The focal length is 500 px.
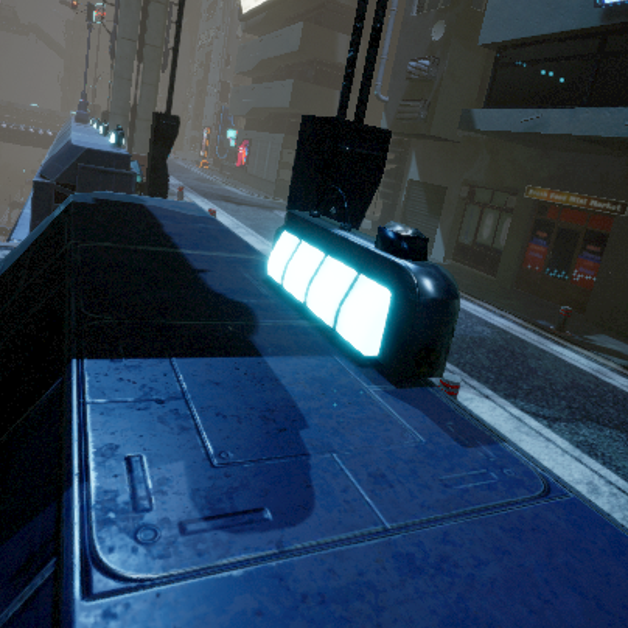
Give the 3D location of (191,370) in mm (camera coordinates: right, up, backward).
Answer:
(-384, -171, -1601)

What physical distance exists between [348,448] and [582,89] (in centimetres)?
1078

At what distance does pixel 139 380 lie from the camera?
148cm

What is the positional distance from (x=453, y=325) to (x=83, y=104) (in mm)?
33328

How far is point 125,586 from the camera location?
855mm

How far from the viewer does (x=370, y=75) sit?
3.73 meters

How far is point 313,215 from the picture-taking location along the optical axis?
8.23ft

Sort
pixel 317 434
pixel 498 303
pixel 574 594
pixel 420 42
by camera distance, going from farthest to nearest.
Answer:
pixel 420 42 > pixel 498 303 > pixel 317 434 > pixel 574 594

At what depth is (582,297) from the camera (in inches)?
494

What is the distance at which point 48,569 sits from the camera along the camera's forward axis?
0.91m

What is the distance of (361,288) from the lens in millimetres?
1926

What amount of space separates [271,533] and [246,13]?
124 ft

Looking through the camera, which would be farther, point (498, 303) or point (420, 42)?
point (420, 42)

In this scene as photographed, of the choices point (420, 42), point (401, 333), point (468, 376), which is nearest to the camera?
point (401, 333)

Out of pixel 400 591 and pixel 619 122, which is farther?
pixel 619 122

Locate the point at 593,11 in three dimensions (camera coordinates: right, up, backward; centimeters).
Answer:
(530, 574, -881)

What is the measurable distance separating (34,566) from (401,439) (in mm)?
905

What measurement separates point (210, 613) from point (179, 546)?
15cm

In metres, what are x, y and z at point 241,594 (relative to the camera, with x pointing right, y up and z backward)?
(-0.12, -0.46, -0.88)

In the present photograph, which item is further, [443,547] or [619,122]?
[619,122]

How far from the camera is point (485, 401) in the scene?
6773 millimetres

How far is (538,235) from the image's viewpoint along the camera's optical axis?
13.7m

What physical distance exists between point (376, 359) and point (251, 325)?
1.79ft
